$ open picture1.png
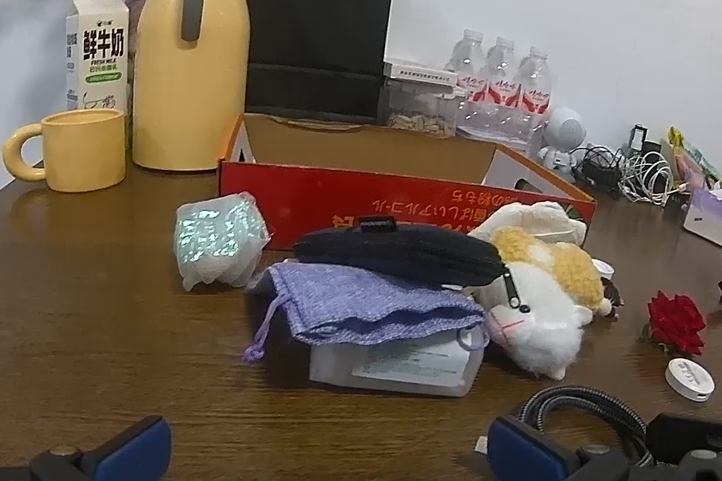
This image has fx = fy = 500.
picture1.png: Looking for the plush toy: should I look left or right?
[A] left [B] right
B
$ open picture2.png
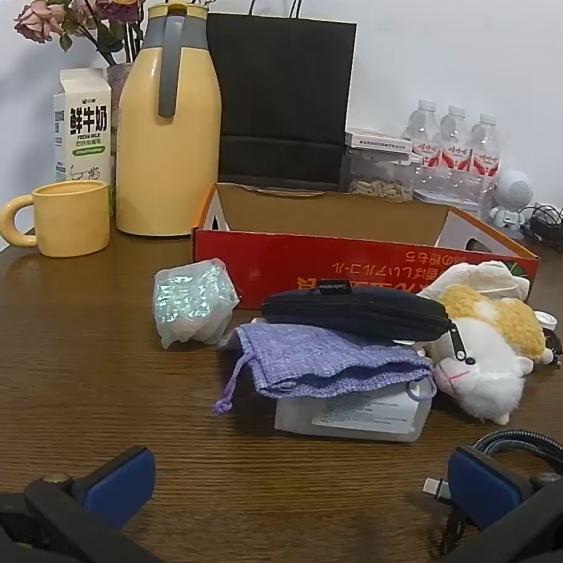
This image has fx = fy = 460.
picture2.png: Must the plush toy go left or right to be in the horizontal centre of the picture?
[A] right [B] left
B
